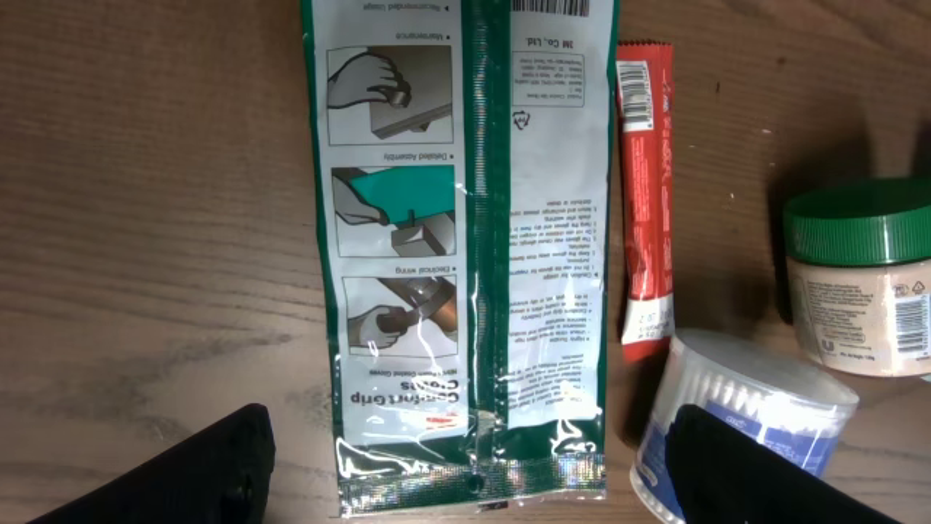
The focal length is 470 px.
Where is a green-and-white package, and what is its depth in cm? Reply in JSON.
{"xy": [463, 85], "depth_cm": 19.4}
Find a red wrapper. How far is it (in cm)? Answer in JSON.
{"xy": [645, 58], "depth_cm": 22.0}
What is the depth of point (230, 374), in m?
0.220
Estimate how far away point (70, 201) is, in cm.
19.3
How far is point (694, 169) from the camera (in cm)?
24.3
